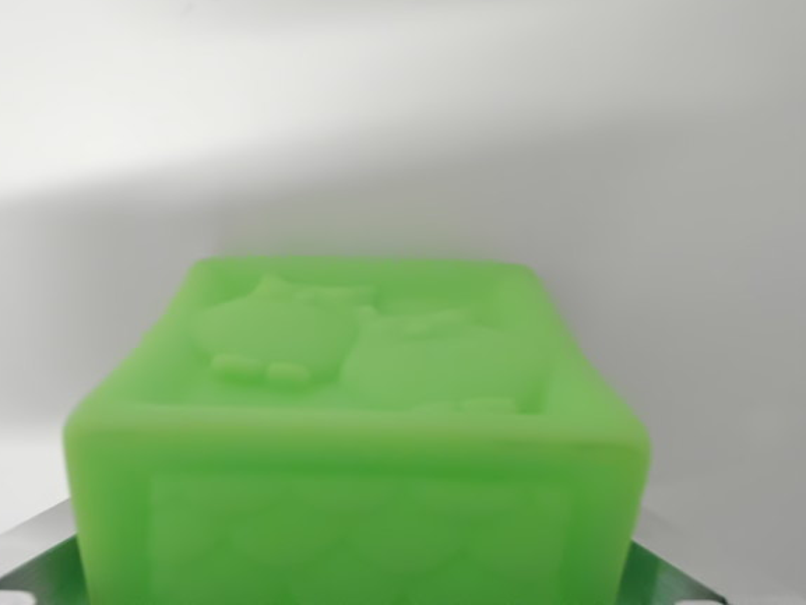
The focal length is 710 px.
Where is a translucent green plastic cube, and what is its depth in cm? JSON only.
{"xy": [328, 431], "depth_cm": 7.2}
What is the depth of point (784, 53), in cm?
10.9
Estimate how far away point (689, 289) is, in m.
0.121
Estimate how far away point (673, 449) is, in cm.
13.0
